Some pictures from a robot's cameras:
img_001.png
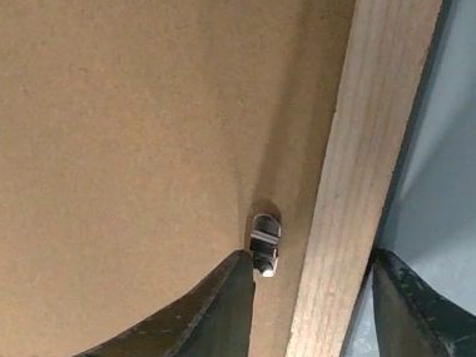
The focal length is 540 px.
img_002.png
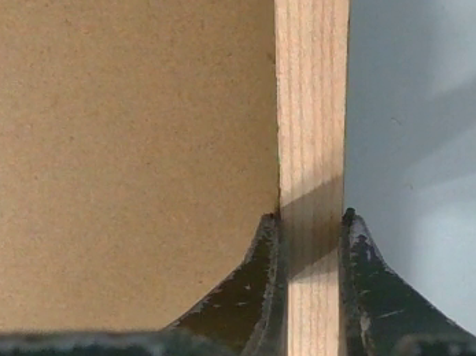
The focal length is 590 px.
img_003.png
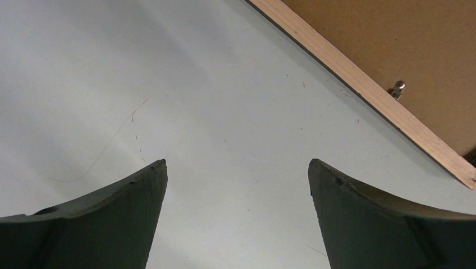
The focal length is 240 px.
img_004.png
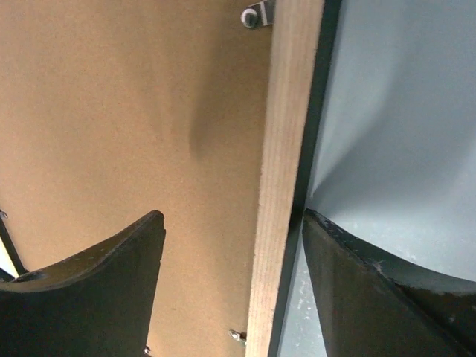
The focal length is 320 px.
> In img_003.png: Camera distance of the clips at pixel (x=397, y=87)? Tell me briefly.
The depth is 20.7 cm.
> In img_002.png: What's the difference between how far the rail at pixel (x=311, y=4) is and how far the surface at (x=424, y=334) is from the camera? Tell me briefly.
3.6 cm, approximately.
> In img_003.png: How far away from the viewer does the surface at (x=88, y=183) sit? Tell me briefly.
The surface at (x=88, y=183) sits about 28.3 cm away.
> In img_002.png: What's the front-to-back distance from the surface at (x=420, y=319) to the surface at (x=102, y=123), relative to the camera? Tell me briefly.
The surface at (x=102, y=123) is 6.6 cm farther back.
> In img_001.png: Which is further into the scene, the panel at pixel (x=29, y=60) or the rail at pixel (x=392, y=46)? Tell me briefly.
The more distant is the panel.
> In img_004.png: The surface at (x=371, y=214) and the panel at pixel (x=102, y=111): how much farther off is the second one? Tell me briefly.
Around 5.0 cm, I think.
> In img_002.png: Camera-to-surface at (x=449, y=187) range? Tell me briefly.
14.8 cm from the camera.
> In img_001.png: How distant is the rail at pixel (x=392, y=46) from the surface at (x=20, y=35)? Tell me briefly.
Somewhere around 10.2 cm.
